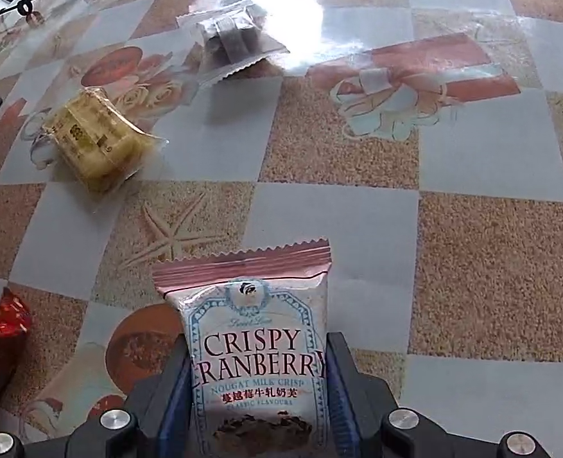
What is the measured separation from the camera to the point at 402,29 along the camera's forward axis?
19.2 cm

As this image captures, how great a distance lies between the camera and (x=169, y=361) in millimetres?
101

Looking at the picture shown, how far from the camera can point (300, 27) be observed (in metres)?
0.210

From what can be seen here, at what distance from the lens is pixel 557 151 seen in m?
0.139

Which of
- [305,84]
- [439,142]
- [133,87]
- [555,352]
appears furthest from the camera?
[133,87]

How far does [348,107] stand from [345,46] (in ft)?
0.151

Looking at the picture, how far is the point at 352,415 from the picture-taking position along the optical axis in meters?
0.080

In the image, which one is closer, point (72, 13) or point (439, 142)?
point (439, 142)

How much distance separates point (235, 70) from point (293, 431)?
0.525 ft

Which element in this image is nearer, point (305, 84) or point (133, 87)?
point (305, 84)

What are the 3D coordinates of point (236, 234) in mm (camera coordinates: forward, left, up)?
(157, 18, -2)

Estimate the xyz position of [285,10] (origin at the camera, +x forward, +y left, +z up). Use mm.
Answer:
(223, -4, 138)

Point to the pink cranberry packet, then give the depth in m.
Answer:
(257, 369), 0.105 m

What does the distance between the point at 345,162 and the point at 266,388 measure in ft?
0.318

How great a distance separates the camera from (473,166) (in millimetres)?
146

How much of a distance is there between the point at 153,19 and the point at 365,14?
0.159 metres

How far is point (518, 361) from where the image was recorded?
11.0 centimetres

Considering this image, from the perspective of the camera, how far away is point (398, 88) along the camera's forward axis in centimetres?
17.2
